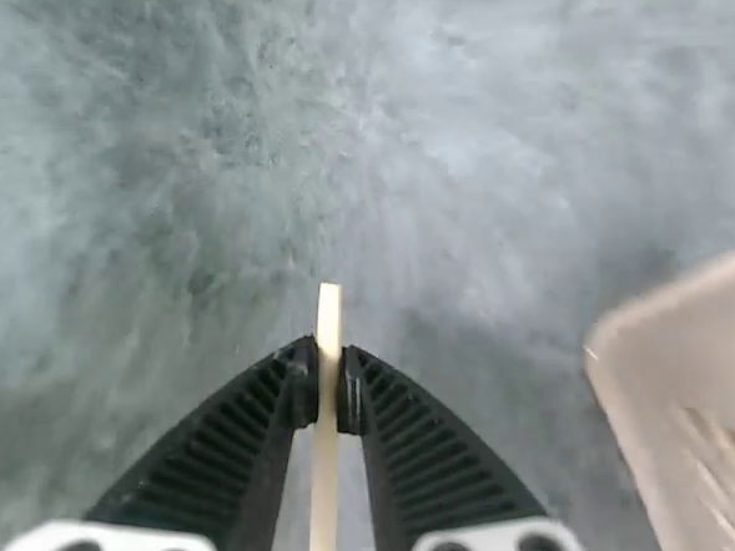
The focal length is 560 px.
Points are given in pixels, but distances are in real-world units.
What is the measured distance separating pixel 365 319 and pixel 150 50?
9.8 centimetres

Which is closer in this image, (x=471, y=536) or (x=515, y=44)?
(x=471, y=536)

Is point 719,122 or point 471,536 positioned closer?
point 471,536

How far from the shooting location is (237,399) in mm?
106

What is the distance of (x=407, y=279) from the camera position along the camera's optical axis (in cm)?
17.2

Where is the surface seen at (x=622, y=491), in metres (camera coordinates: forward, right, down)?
(0.188, 0.085, 0.072)

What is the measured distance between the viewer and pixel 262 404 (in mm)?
109

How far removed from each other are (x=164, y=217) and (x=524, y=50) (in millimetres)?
115

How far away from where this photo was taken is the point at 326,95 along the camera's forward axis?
161mm

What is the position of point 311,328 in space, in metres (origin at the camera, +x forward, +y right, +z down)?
(0.172, -0.017, 0.016)

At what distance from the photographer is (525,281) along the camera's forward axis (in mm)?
175

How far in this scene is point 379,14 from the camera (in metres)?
0.158

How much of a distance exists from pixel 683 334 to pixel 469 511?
130mm

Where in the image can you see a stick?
(330, 308)

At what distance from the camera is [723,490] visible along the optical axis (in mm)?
189

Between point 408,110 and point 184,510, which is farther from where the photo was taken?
point 408,110

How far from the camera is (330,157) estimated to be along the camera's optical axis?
0.539 feet

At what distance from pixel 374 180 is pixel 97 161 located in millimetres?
79
